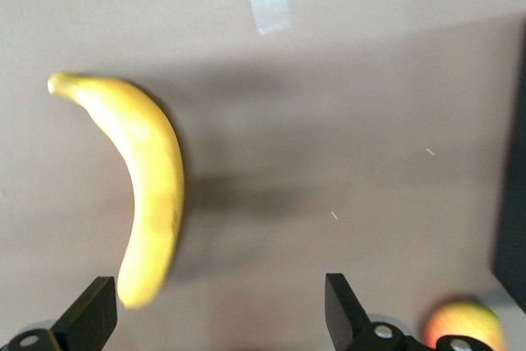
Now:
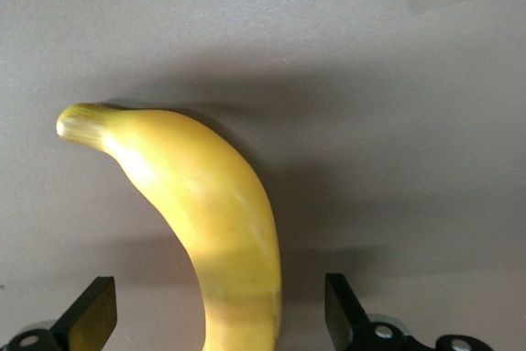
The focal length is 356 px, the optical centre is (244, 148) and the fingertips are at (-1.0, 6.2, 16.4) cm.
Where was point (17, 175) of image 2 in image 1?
[18, 117]
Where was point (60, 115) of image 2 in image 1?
[49, 78]
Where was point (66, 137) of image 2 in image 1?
[52, 92]
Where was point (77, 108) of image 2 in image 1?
[60, 74]
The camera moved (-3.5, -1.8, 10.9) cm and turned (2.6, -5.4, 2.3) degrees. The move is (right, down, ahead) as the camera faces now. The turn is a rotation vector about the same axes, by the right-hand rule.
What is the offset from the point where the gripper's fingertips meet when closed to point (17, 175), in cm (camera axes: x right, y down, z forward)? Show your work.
Same point in image 1: (18, 117)
Lens distortion: small
With the camera's turn undone = (18, 117) rotated by (-2.6, 5.4, -2.3) degrees = (62, 142)
Disparity in x = 62 - 17 = 45 px
Pixels from centre = 62 - 244 = -182 px
Depth = (focal length * move right - pixels from centre * move ahead) / disparity = (356 * (-3.5) - (-182) * 10.9) / 45 = (-1246 - (-1983.8)) / 45 = 737.8 / 45 = 16.4 cm
Right of the camera = (x - centre x) * depth / focal length = (17 - 244) * 16.4 / 356 = -10.5 cm
Down from the camera = (y - centre y) * depth / focal length = (175 - 148) * 16.4 / 356 = 1.2 cm
From the fingertips = (right, down, depth) - fingertips = (-10.5, 1.2, 16.4) - (-1.0, 6.2, 16.4) = (-9.5, -5.0, 0.0) cm
Is that point where the fingertips would close? no
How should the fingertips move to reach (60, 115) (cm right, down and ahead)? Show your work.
Same point in image 1: (49, 78)
Lens distortion: small
With the camera's turn undone = (49, 78) rotated by (-2.6, 5.4, -2.3) degrees = (90, 104)
Disparity in x = 90 - 60 = 30 px
Pixels from centre = 90 - 244 = -154 px
Depth = (focal length * move right - pixels from centre * move ahead) / disparity = (356 * (-3.5) - (-154) * 10.9) / 30 = (-1246 - (-1678.6)) / 30 = 432.6 / 30 = 14.4 cm
Right of the camera = (x - centre x) * depth / focal length = (60 - 244) * 14.4 / 356 = -7.4 cm
Down from the camera = (y - centre y) * depth / focal length = (115 - 148) * 14.4 / 356 = -1.3 cm
From the fingertips = (right, down, depth) - fingertips = (-7.4, -1.3, 14.4) - (-1.0, 6.2, 16.4) = (-6.4, -7.5, -2.0) cm
Is that point where the fingertips would close? no
